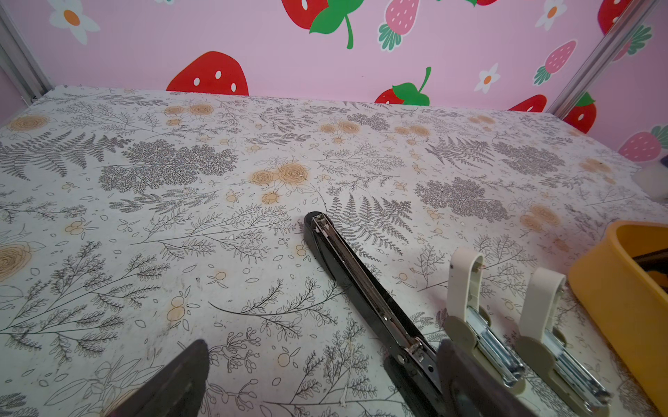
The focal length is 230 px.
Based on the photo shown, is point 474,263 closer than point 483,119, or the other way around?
point 474,263

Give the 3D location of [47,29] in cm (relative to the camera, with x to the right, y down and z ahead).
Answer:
(-44.1, -28.4, 37.1)

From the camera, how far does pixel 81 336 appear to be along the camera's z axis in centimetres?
17.0

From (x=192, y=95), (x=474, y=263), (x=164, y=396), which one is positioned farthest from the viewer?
(x=192, y=95)

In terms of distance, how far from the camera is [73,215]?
0.24 metres

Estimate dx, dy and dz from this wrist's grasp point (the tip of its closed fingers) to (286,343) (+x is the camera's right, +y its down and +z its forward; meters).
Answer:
(-0.029, 0.042, 0.091)

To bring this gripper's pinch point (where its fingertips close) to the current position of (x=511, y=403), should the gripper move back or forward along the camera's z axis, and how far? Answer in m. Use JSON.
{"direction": "back", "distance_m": 0.032}

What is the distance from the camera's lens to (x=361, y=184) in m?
0.33

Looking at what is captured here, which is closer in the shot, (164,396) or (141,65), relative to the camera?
(164,396)

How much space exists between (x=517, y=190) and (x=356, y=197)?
27.1 cm

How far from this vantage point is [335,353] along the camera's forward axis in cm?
18.6

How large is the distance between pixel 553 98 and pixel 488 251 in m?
0.68

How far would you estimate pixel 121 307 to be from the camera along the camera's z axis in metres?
0.19

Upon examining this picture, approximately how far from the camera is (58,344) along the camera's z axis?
6.50 inches

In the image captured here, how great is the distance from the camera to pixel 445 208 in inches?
12.52

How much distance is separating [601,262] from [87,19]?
747mm

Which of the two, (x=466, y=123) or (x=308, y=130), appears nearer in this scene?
(x=308, y=130)

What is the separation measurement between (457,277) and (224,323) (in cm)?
19.0

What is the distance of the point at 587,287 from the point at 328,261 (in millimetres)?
265

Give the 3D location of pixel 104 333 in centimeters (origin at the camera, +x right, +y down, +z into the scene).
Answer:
(-16.5, 8.0, 17.4)

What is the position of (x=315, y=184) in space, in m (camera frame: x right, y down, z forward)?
(-0.012, -0.043, 0.316)

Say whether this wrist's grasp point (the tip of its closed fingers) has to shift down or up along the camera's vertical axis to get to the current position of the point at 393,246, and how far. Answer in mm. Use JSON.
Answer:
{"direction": "up", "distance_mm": 21}

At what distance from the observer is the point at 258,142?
1.190 ft

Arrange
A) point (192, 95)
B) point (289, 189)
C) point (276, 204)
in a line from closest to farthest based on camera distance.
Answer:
1. point (276, 204)
2. point (289, 189)
3. point (192, 95)

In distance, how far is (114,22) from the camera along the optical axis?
1.256ft

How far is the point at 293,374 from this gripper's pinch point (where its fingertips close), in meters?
0.10

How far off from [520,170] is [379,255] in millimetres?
349
